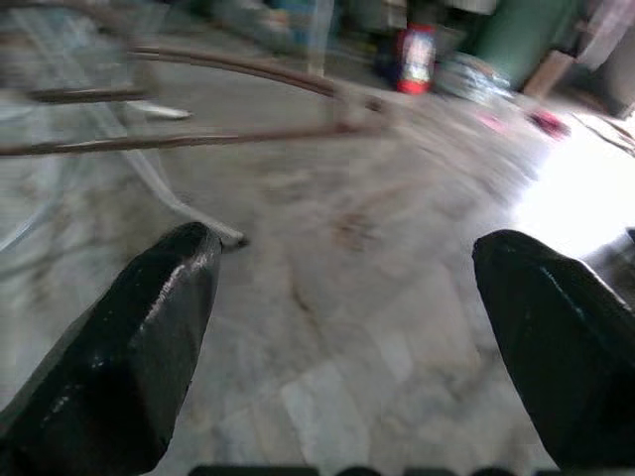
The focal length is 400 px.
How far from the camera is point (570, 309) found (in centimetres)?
6.7

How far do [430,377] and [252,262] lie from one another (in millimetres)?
521

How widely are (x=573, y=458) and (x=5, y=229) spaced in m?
1.129

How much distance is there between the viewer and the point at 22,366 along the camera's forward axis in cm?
77.2

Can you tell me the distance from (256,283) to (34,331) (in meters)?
0.467

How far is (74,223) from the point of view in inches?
37.82

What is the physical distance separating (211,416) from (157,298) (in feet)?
2.716

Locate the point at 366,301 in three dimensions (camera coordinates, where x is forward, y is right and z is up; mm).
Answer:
(1060, 128, -177)

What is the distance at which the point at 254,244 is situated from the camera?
42.23 inches

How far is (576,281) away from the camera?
70 millimetres

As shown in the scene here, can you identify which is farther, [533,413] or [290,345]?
[290,345]

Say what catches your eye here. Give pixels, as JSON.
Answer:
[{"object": "hanger", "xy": [238, 69]}]

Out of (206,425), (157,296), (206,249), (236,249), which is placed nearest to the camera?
(157,296)

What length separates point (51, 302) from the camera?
2.767 ft

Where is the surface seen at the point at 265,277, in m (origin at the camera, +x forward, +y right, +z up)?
(1.015, -0.132, -0.107)

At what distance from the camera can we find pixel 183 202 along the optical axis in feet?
3.594

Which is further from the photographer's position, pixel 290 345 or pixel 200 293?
pixel 290 345

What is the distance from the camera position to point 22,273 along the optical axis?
863 mm
